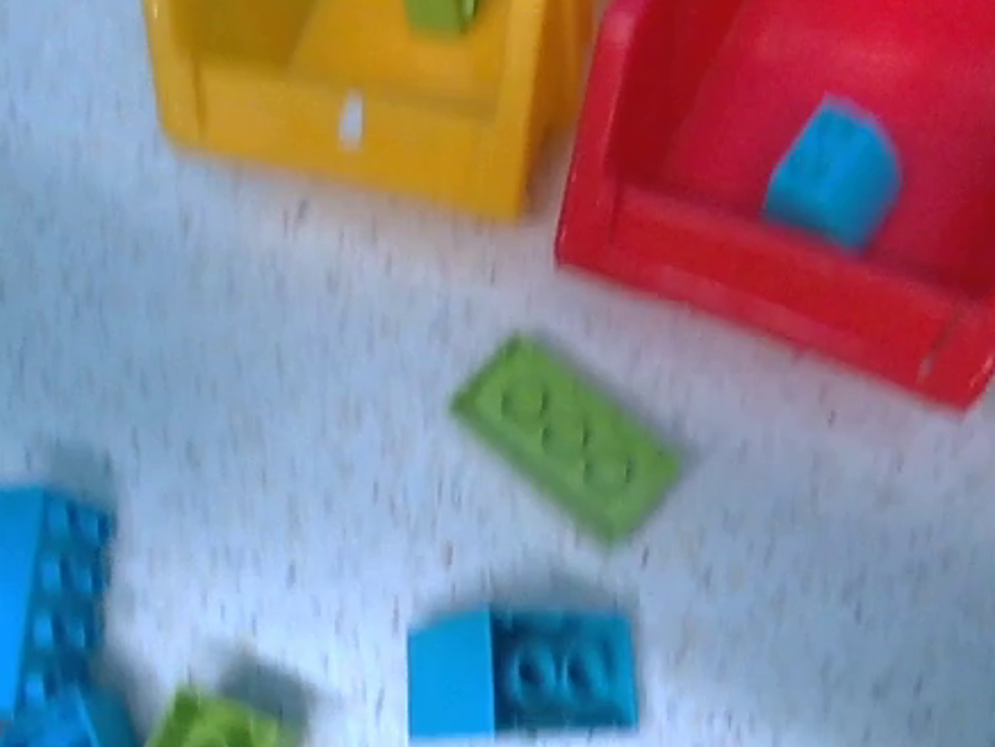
Q1. For a narrow frame that holds only half the photo, right or left, which half should go in so the red bin at column 763, row 278 is included?
A) left
B) right
A1. B) right

Q2. To push the yellow bin at column 262, row 96 off the farther of the photo's left and right edges, which side of it do I poke, left or right?
A) right
B) left
A2. B) left

